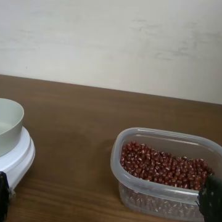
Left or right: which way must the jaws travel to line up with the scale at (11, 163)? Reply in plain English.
With respect to the fingers, the scale at (11, 163) is located on the left.

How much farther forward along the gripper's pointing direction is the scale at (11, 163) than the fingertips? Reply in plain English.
Along the tool axis, the scale at (11, 163) sits beyond the tool tip by 15.1 centimeters.

